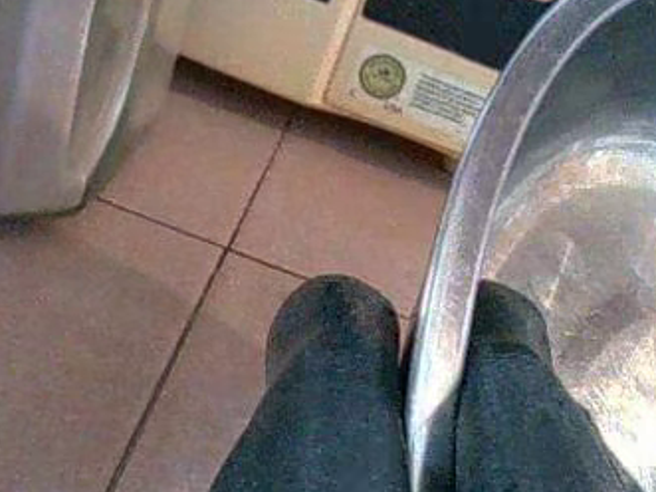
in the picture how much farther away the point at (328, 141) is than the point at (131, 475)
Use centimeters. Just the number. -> 18.3
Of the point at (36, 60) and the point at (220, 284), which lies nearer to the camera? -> point at (36, 60)
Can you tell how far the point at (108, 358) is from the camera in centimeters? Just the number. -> 21.2
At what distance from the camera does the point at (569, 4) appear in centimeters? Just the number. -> 10.3
